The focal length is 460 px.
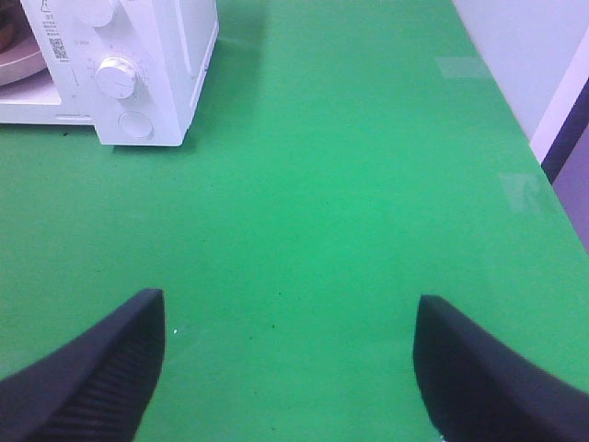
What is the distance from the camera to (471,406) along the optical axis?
0.092m

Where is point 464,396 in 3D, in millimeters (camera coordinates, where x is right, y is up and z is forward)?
(35, -39, 95)

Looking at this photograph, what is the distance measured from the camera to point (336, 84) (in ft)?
2.103

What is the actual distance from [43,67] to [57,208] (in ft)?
0.591

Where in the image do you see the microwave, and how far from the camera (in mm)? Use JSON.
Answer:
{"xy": [138, 65], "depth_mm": 448}

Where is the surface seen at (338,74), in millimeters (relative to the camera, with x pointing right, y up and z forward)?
(62, 186, 658)

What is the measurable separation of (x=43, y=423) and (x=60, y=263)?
1.389 feet

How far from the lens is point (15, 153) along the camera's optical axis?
53.7 centimetres

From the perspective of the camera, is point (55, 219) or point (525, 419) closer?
point (525, 419)

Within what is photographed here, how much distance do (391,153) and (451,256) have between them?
0.153 meters

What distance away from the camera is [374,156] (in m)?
0.545

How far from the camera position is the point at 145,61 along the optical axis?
44.5 centimetres

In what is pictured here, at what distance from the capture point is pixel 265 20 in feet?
2.490

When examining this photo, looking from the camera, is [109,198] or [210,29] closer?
[109,198]

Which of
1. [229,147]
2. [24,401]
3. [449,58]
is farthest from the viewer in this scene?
[449,58]

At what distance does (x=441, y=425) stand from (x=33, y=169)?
0.533 meters

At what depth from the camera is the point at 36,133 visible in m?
0.561

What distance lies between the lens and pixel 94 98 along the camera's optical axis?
0.476 m
